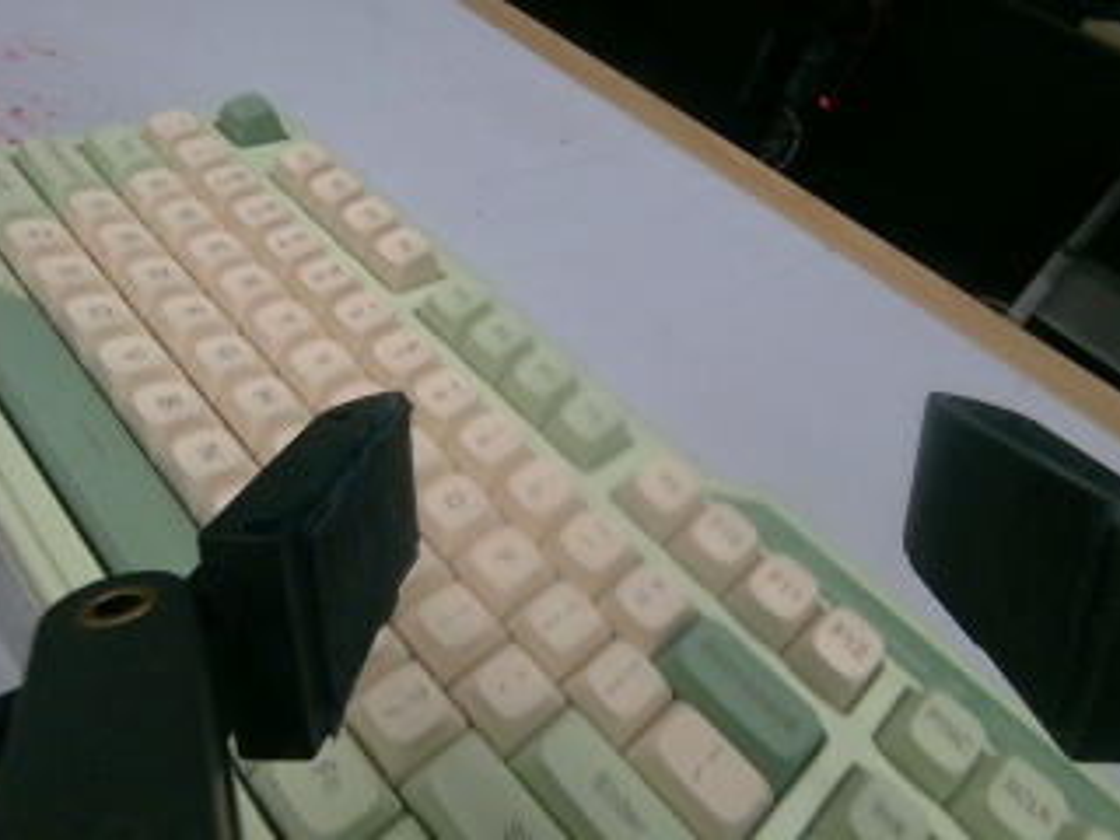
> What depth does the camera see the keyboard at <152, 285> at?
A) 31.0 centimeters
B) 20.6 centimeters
B) 20.6 centimeters
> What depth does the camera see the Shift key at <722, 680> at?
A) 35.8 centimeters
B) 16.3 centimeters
B) 16.3 centimeters
